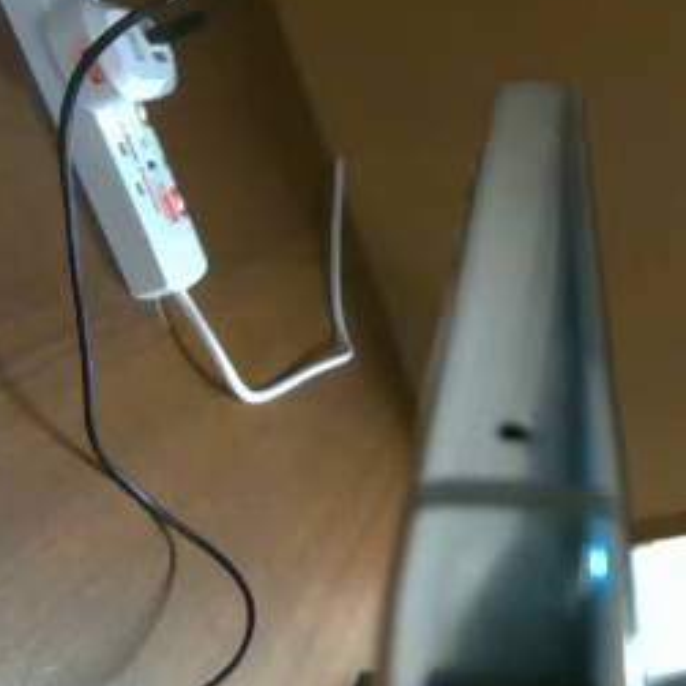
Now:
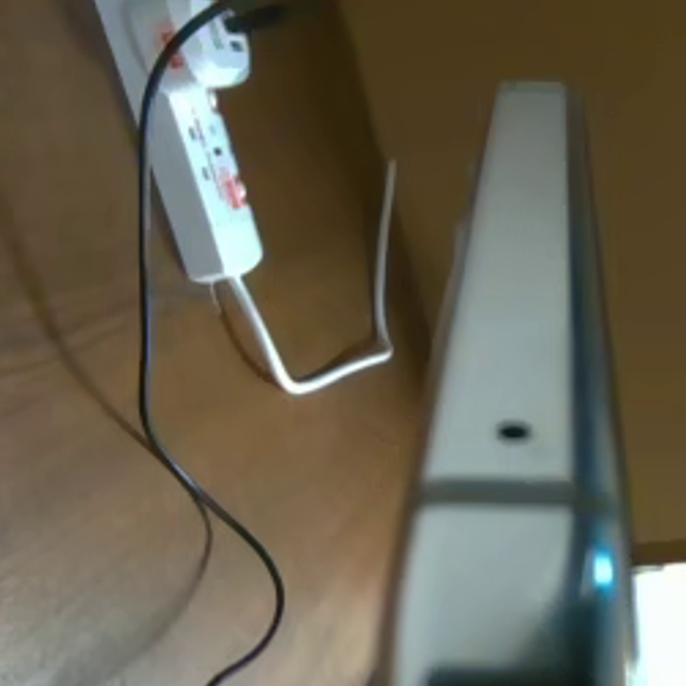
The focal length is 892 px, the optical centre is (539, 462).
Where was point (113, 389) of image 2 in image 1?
[60, 415]
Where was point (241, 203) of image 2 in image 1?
[181, 215]
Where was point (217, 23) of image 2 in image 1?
[136, 34]
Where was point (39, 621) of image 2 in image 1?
[0, 657]
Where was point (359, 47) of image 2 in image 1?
[296, 46]
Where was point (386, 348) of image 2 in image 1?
[347, 349]
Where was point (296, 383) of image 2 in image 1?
[254, 393]
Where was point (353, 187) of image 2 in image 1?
[301, 189]
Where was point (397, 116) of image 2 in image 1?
[341, 113]
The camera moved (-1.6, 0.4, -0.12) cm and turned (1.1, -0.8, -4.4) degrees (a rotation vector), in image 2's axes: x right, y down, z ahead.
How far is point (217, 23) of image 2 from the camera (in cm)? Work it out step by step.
Match in image 1: (136, 34)
Lens distortion: small
With the camera's turn undone = (136, 34) rotated by (-1.1, 0.8, 4.4) degrees = (187, 29)
Shift in x = 187 - 217 = -30 px
Pixels from centre = 187 - 539 = -352 px
Depth = (focal length × move right - pixels from centre × move ahead) / shift = (892 × (-1.6) - (-352) × (-0.12)) / (-30) = (-1427.2 - 42.24) / (-30) = -1469.44 / (-30) = 49.0 cm
